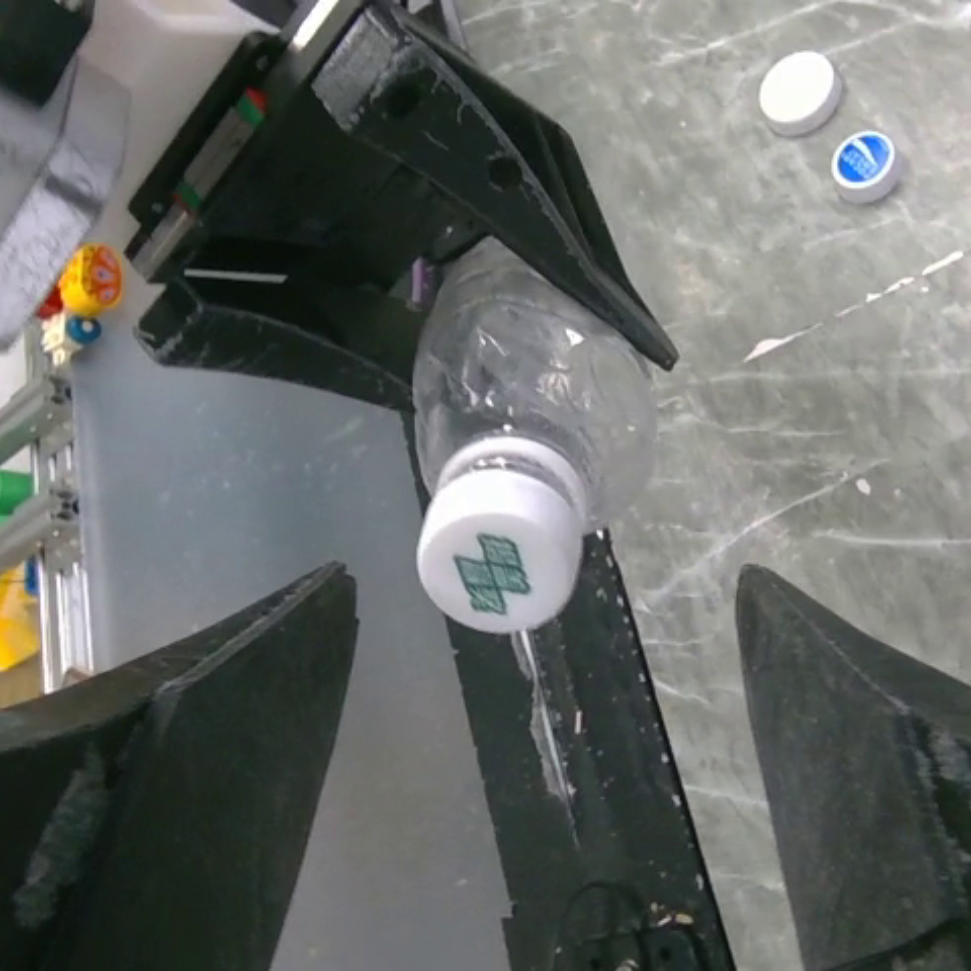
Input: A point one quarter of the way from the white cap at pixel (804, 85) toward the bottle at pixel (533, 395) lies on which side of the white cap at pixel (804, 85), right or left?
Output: left
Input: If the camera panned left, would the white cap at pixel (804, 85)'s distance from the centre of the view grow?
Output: yes
